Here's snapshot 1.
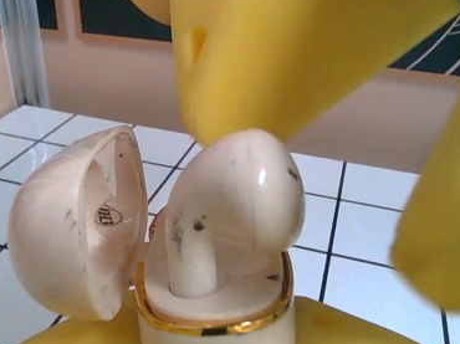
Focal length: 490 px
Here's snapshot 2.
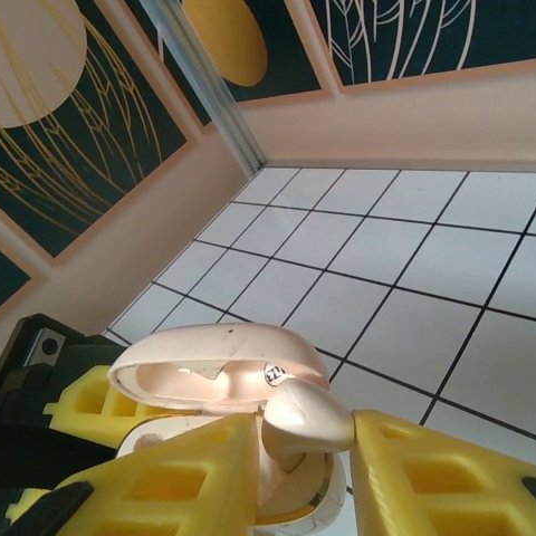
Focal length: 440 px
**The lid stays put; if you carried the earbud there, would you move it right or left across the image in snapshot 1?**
left

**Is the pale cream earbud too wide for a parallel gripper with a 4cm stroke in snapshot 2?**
no

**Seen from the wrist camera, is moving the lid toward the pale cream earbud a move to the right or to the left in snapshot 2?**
right

